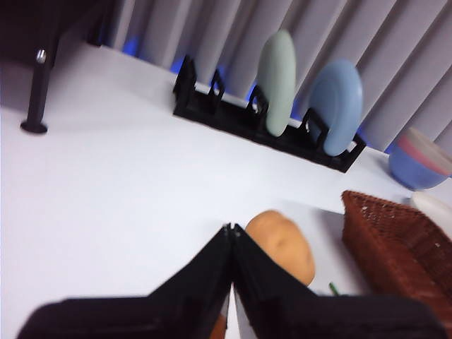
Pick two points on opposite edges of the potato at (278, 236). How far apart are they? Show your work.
True size: about 8.2 cm
Opposite edges: (257, 215), (315, 272)
Apparent size = sqrt((315 - 257)^2 + (272 - 215)^2) = 81 px
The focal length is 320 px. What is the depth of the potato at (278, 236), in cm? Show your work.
Distance = focal length * true size / apparent size = 320 * 8.2 / 81 = 32.4 cm
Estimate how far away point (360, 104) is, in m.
0.592
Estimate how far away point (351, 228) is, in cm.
45.0
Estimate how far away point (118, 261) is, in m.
0.293
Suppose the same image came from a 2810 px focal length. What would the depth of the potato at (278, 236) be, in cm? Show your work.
Distance = focal length * true size / apparent size = 2810 * 8.2 / 81 = 284.5 cm
